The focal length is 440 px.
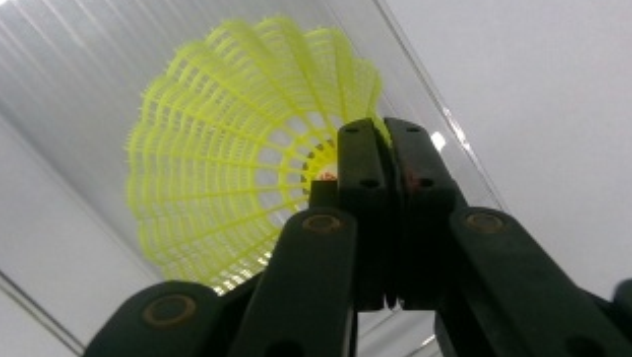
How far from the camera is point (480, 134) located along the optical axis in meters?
0.237

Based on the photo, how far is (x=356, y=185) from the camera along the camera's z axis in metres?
0.088

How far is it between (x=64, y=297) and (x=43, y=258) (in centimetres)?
2.2

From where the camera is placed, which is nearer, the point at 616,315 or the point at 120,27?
the point at 616,315

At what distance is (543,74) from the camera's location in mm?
234

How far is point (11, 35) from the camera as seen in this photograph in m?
0.200

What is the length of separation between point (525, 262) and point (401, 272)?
0.027 m

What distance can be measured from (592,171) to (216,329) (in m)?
0.263

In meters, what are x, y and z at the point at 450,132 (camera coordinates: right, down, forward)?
(0.073, -0.025, 0.235)

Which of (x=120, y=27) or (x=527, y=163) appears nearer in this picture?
(x=120, y=27)

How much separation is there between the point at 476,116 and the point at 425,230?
16.9 centimetres

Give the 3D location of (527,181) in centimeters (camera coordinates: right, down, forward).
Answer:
(12.4, 0.2, 24.7)

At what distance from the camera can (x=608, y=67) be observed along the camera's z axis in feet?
0.781

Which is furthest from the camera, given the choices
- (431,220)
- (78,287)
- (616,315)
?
(78,287)

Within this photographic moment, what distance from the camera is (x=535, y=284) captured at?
61mm

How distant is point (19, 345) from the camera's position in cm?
23.2

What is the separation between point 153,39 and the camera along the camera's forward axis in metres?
0.207
